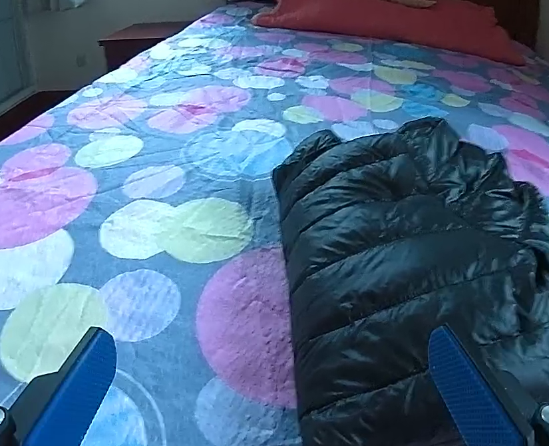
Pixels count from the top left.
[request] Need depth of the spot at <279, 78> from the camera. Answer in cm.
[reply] 83.7cm
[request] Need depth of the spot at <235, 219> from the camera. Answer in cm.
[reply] 43.3cm
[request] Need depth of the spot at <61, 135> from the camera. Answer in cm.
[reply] 59.3cm
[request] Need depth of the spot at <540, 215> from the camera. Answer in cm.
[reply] 30.8cm
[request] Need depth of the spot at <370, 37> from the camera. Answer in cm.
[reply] 127.9cm
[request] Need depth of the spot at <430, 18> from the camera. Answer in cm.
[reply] 125.1cm
